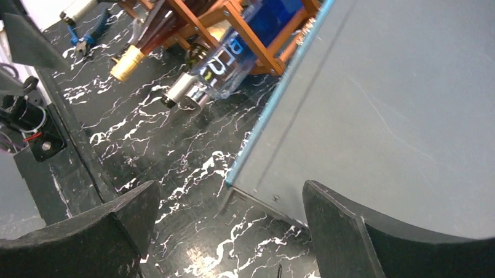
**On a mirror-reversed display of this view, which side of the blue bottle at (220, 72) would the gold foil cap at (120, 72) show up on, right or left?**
right

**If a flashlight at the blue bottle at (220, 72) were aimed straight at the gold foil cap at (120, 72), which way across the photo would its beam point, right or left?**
left

